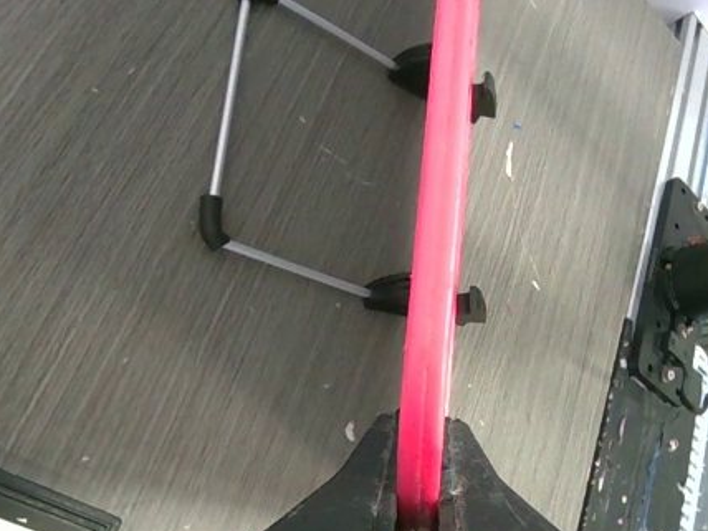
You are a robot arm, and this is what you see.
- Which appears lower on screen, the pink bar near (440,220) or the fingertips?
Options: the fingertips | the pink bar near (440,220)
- the fingertips
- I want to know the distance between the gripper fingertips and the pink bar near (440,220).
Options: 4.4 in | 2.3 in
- 2.3 in
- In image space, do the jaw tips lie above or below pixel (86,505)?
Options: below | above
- above
